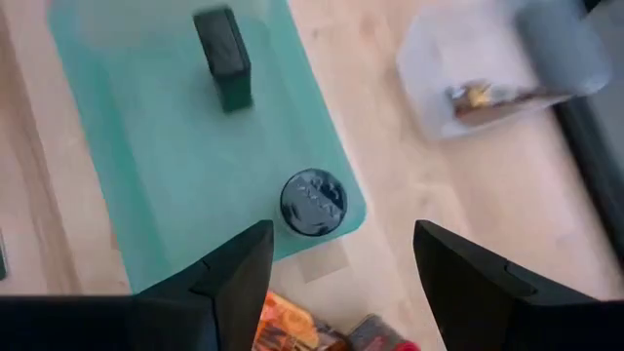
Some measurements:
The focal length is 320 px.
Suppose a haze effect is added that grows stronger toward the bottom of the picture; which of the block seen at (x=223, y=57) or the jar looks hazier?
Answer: The jar.
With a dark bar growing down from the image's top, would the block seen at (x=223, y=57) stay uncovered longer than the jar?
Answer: No.
